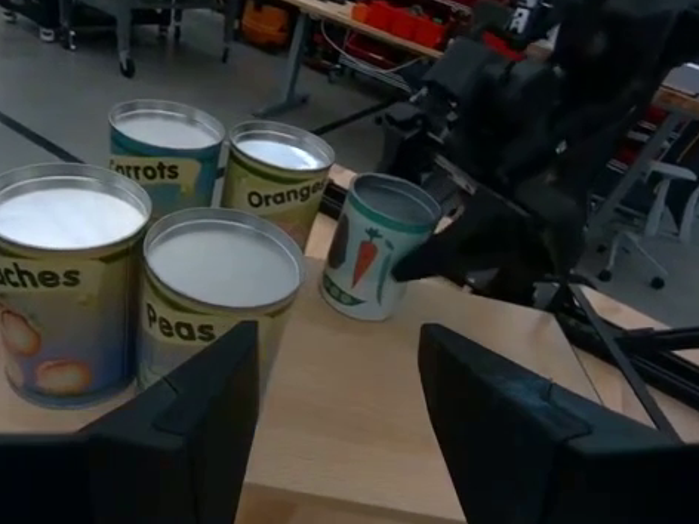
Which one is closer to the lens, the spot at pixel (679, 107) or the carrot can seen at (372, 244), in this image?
the carrot can seen at (372, 244)
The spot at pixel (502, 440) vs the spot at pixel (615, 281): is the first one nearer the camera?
yes
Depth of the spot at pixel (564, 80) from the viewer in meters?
0.316 metres
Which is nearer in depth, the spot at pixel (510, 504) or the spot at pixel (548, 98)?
the spot at pixel (510, 504)
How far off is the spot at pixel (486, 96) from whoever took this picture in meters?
0.295 metres
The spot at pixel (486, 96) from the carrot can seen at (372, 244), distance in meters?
0.112 metres
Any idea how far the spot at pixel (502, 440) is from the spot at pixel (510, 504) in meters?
0.009 metres
